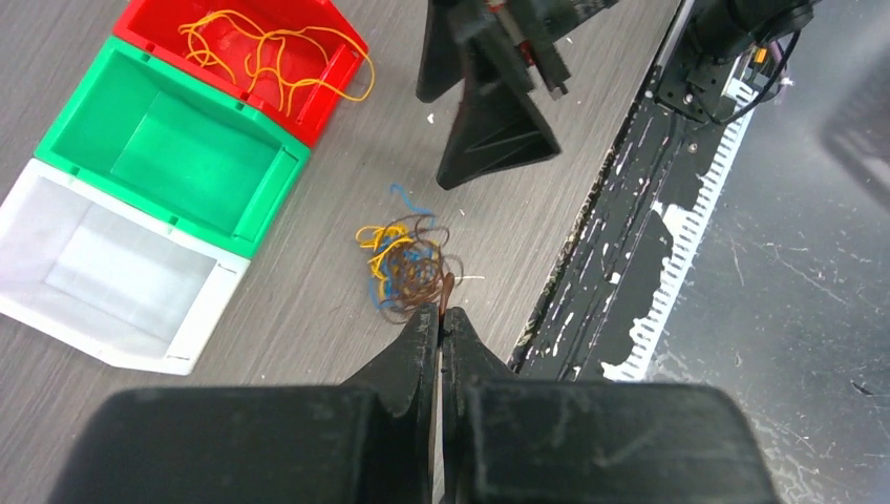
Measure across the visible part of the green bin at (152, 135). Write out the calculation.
True span ≈ 12.0 cm
Edge pixels: (143, 211), (207, 85)
Span in pixels = √((207 − 143)² + (211 − 85)²) = 141 px
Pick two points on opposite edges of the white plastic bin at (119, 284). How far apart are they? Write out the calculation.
True span ≈ 12.0 cm
Edge pixels: (71, 346), (136, 210)
Span in pixels = √((136 − 71)² + (346 − 210)²) = 151 px
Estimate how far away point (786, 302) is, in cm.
51.6
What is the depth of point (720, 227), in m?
0.51
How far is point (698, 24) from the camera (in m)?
0.50
